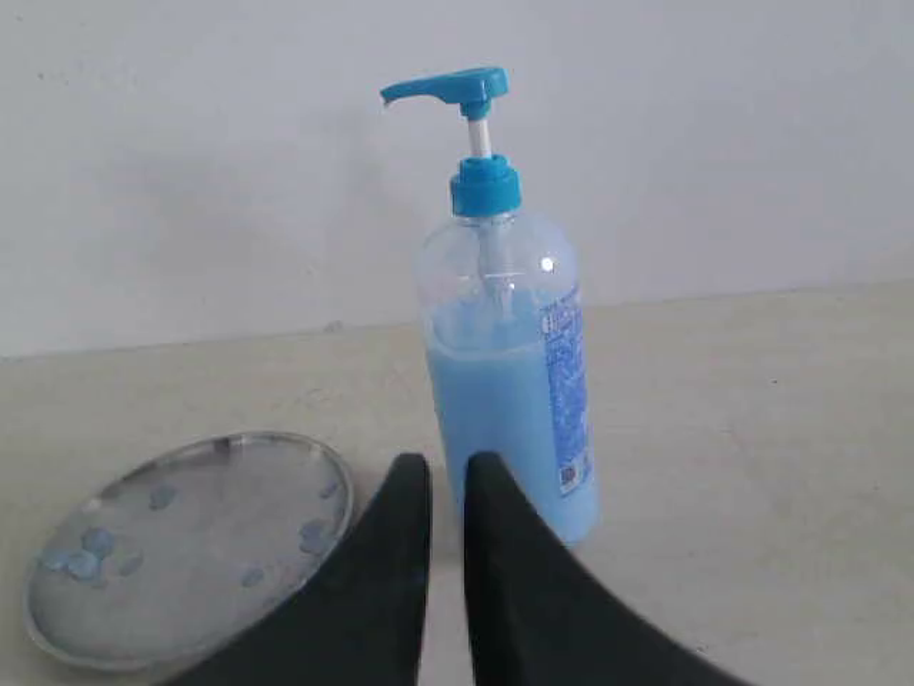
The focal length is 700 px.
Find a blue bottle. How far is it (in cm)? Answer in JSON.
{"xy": [507, 293], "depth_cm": 34.4}
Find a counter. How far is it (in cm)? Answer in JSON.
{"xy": [757, 458], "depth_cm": 46.4}
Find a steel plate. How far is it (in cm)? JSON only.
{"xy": [216, 530], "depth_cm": 48.2}
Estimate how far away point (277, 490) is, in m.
0.508
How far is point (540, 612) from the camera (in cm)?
7.2
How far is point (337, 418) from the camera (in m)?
0.593
